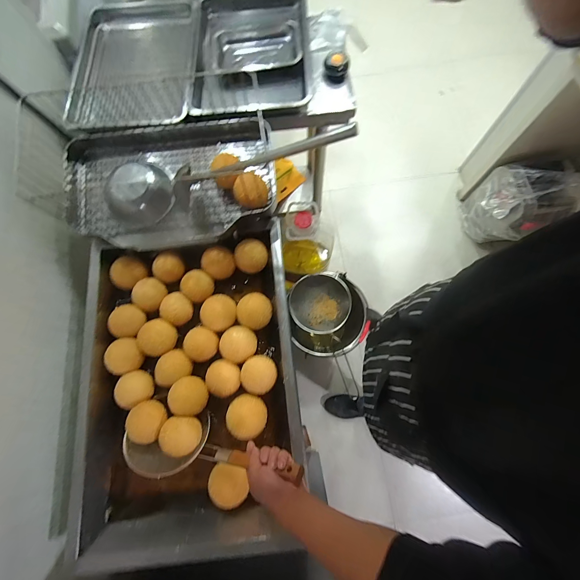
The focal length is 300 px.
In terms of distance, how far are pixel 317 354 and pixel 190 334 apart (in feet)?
1.750

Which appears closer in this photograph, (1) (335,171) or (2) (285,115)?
(2) (285,115)

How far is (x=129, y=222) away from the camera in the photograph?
72.7 centimetres

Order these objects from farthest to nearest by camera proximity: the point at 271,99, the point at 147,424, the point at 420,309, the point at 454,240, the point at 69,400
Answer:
the point at 454,240 > the point at 271,99 > the point at 69,400 > the point at 147,424 > the point at 420,309

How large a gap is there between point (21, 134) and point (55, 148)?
74 mm

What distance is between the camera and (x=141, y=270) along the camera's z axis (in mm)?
738

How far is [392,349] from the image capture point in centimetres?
46.8

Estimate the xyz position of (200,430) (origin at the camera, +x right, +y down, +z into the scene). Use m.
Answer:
(-0.196, 0.308, 0.646)

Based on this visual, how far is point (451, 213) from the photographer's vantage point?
61.72 inches

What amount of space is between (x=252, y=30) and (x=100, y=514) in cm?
133.8

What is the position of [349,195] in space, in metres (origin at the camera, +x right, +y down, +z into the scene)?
(0.323, -0.519, 1.614)

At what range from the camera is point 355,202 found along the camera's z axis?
161.9 centimetres

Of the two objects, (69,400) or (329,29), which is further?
(329,29)

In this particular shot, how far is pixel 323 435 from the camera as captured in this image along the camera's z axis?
1.265 meters

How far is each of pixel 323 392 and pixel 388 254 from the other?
0.784 metres

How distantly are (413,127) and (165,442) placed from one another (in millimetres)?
1962

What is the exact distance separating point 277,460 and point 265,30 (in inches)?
44.71

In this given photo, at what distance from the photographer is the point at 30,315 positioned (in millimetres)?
660

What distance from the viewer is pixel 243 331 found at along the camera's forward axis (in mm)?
704

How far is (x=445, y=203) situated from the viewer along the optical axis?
1585mm

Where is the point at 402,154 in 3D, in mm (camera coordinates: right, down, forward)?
(649, -786, 1710)

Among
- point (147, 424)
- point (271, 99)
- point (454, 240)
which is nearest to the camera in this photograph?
point (147, 424)

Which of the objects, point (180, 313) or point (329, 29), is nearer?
point (180, 313)
